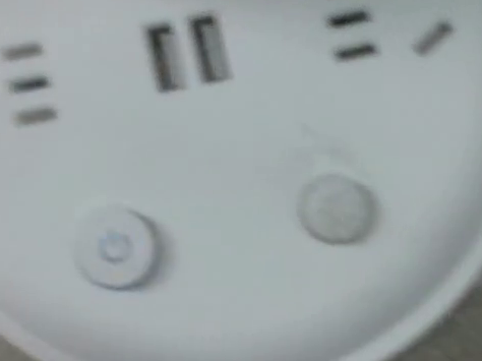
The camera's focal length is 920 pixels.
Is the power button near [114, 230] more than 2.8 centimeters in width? No
